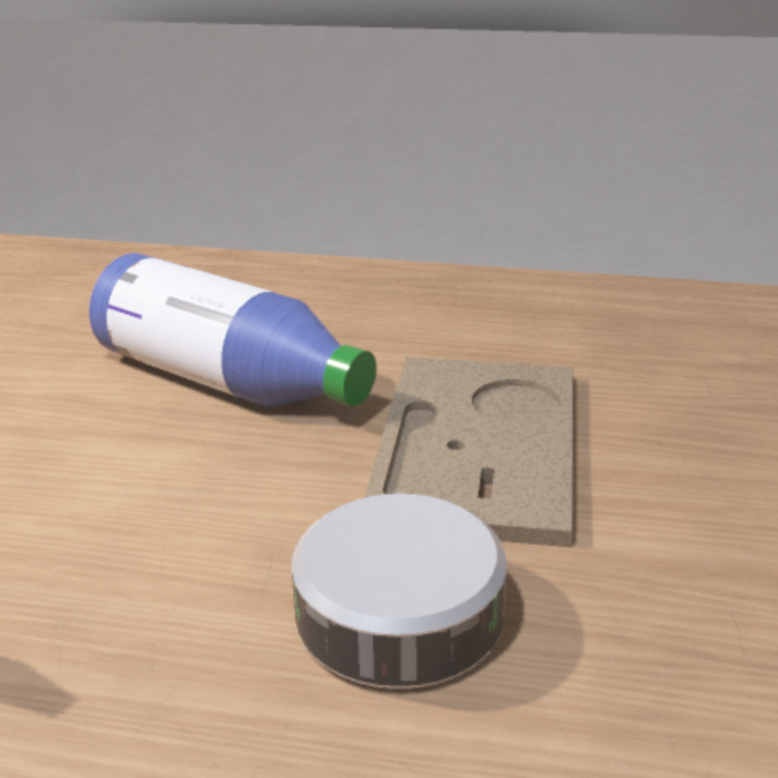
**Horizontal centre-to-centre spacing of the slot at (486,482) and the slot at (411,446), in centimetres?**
5 cm

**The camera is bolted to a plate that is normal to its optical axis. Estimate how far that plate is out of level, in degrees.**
60 deg

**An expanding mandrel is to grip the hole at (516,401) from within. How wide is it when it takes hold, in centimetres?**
5 cm

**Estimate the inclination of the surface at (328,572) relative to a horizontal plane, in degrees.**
0 deg

